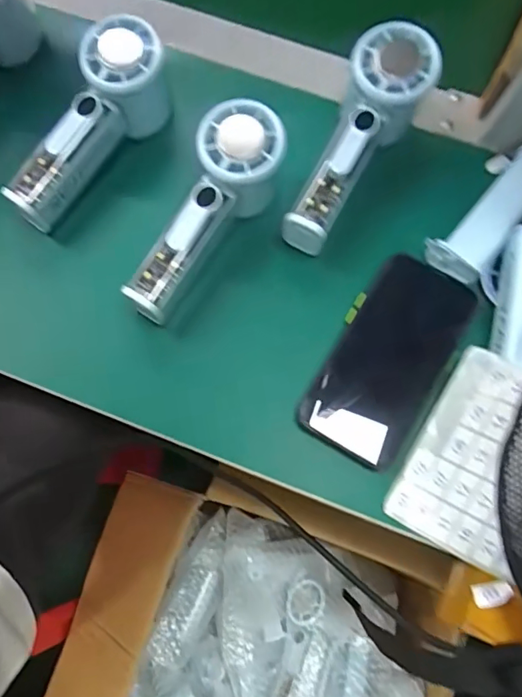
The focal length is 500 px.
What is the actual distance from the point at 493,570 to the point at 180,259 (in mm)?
285

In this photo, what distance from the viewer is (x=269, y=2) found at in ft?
3.65

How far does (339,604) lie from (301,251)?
0.48 m

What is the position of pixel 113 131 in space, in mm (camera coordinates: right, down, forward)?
(-111, -154, 373)

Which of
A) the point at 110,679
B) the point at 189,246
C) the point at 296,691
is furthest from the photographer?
the point at 110,679

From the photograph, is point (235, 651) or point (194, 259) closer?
point (194, 259)

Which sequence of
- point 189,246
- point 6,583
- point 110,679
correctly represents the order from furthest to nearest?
point 110,679
point 6,583
point 189,246

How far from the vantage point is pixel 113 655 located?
600mm

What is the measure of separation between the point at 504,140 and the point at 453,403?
20.7 cm

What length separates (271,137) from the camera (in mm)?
346

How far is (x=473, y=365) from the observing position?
35.2cm

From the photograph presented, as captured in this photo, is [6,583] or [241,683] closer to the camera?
[6,583]

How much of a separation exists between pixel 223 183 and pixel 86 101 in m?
0.11

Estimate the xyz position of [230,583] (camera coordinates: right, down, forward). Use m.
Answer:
(-0.042, 0.301, 0.604)

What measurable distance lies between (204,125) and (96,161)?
8.8 cm

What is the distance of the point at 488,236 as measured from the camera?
1.228 ft

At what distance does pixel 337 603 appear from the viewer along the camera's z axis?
24.78 inches

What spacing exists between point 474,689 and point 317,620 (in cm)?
30.5

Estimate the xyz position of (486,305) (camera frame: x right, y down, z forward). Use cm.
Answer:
(15.6, -2.6, 38.0)

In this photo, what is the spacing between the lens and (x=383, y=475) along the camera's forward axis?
13.58 inches

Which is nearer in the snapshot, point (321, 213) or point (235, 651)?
point (321, 213)

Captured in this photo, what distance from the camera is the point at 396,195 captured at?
1.361 ft

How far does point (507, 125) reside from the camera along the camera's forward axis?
40.7cm
